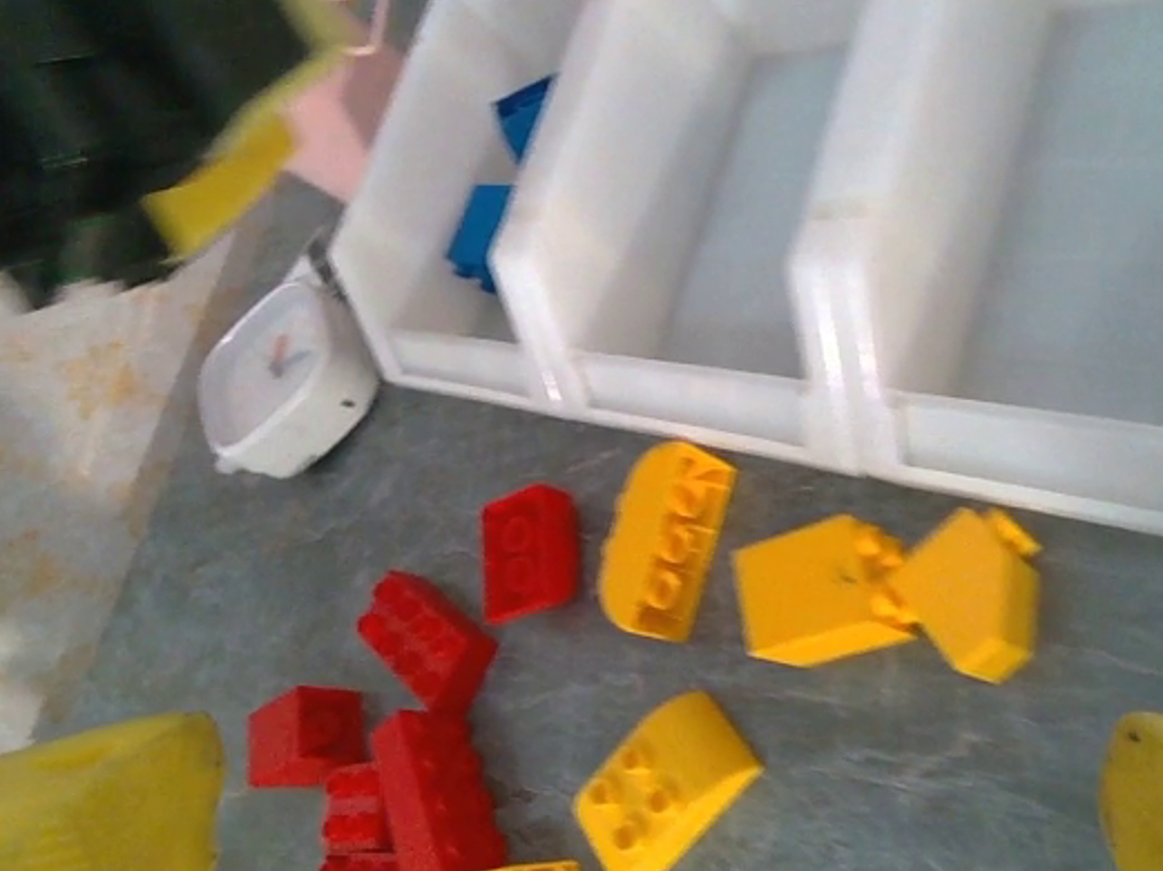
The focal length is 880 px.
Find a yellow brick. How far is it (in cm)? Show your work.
Pixel: (684, 764)
Edge pixels: (598, 856), (727, 719)
Size in the image = sqrt((727 - 598)**2 + (856 - 719)**2) = 188 px
True size ~ 5.9 cm
Depth = focal length * true size / size in the image = 880 * 5.9 / 188 = 27.6 cm
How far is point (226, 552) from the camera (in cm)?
50.0
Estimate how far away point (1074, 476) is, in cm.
21.0
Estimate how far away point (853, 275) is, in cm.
21.5
